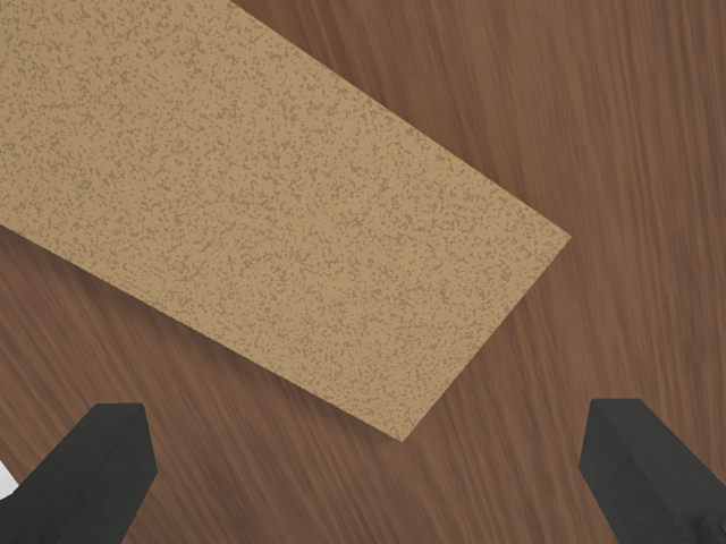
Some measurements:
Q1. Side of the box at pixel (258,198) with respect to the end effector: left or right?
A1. Left!

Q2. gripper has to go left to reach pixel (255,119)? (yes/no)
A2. yes

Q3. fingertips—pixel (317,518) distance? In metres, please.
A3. The gap is 0.176 m.

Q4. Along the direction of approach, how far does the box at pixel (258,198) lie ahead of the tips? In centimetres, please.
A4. 8.5 cm more.

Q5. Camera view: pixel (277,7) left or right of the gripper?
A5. My answer: left.

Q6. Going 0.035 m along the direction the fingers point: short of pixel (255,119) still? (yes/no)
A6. yes

